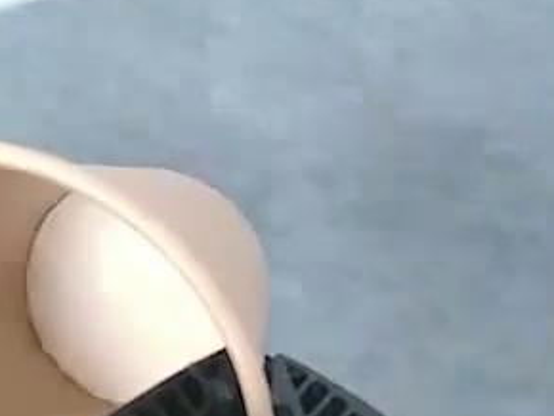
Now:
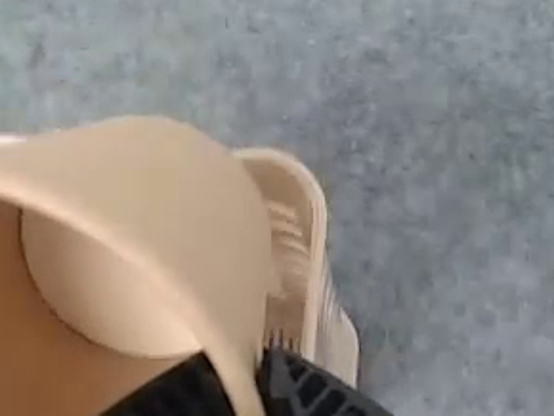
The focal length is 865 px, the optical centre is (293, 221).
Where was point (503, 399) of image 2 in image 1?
hidden
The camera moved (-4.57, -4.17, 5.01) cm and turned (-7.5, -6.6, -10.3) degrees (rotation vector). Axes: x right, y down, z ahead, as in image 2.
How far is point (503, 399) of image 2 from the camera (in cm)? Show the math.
In image 1: hidden, so can't triangulate
Estimated depth ≈ 32.4 cm
